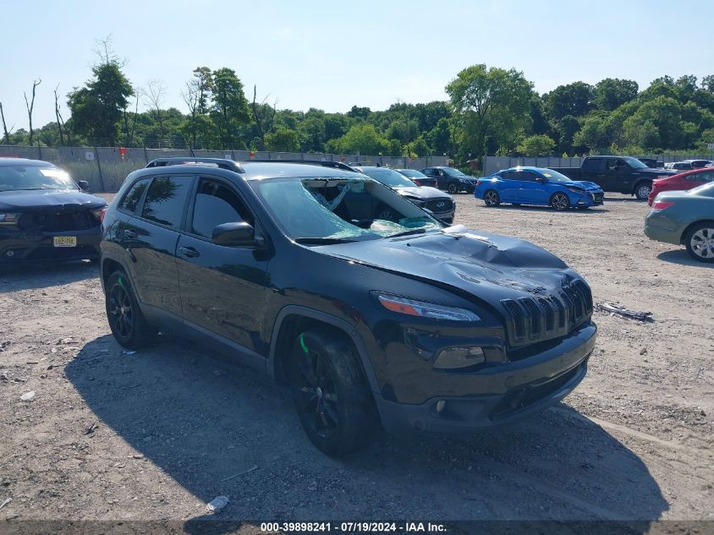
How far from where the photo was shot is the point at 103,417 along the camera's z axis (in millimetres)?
4177

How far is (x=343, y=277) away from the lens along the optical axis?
3.30 meters

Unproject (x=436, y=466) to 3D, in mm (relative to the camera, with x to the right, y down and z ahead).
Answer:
(484, 1204, 3431)

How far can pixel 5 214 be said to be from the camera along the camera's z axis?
27.2ft

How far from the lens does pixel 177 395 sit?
4.52m

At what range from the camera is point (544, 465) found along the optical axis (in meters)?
3.42

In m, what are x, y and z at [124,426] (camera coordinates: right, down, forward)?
(-1.65, 1.13, 4.02)

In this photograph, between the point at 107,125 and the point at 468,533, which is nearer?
the point at 468,533

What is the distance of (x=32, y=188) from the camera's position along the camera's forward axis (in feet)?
30.6

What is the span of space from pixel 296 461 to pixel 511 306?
63.5 inches

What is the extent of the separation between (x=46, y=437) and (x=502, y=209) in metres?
19.0

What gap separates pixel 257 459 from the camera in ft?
11.6

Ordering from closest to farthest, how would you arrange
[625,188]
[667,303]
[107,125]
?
[667,303]
[625,188]
[107,125]

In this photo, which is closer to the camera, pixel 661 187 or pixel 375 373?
pixel 375 373

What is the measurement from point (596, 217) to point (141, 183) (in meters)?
15.1

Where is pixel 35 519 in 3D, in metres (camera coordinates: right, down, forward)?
(-1.69, 1.33, 2.98)

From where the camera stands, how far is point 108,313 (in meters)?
5.77

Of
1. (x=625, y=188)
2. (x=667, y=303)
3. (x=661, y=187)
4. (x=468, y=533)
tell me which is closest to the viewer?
(x=468, y=533)

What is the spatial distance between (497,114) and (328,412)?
219ft

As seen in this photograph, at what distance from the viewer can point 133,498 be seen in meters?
3.16

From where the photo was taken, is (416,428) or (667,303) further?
(667,303)

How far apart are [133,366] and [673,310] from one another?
6.04m

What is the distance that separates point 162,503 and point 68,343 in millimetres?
3353
